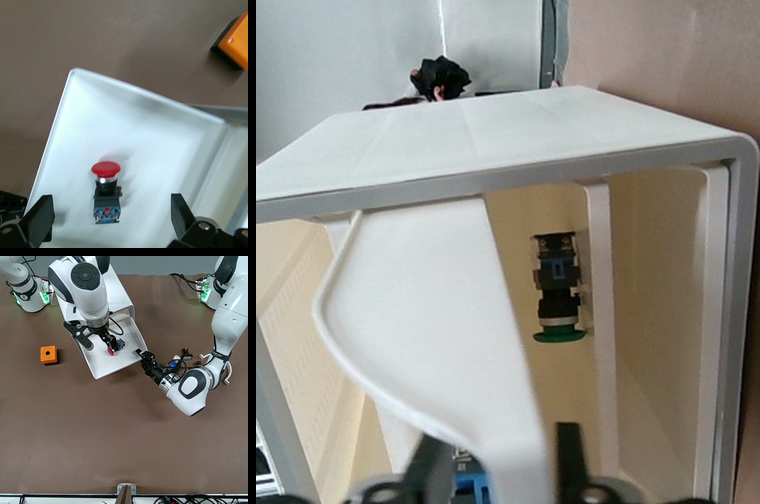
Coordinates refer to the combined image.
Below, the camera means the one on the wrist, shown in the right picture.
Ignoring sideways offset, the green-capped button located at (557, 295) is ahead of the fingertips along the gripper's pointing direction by two hundred thirty-four millimetres.
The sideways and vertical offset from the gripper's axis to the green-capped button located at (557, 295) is twenty-seven millimetres right and twenty millimetres up.
